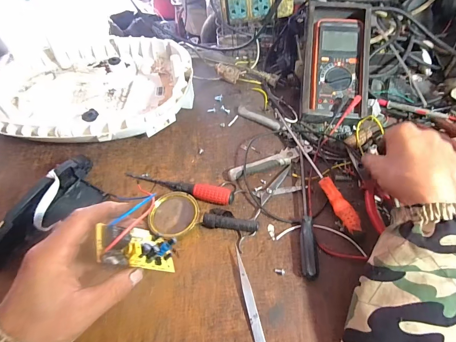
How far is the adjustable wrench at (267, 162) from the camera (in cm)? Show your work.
Edge pixels: (227, 178), (299, 152)
True span across the line of sight: about 12.2 cm
Span in pixels = sqrt((299 - 227)^2 + (178 - 152)^2) = 77 px
Focal length: about 290 px
Depth = focal length * true span / span in pixels = 290 * 12.2 / 77 = 45.9 cm
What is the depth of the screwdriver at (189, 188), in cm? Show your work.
Edge pixels: (126, 175), (234, 197)
True span across the line of sight: about 16.3 cm
Span in pixels = sqrt((234 - 126)^2 + (197 - 175)^2) = 110 px
Depth = focal length * true span / span in pixels = 290 * 16.3 / 110 = 43.0 cm
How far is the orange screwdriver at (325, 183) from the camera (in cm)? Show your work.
Edge pixels: (275, 114), (361, 227)
True span across the line of sight: about 21.9 cm
Span in pixels = sqrt((361 - 275)^2 + (227 - 114)^2) = 142 px
Depth = focal length * true span / span in pixels = 290 * 21.9 / 142 = 44.7 cm
